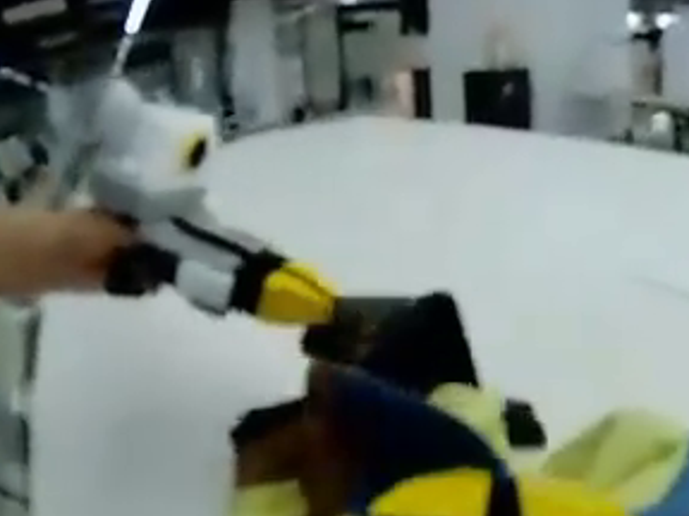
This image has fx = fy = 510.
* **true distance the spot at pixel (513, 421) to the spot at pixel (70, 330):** 50.4 cm
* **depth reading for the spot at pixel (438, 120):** 348.4 cm
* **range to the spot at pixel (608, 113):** 262.3 cm
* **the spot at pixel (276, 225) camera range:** 78.6 cm
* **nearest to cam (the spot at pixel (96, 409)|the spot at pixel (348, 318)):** The spot at pixel (348, 318)
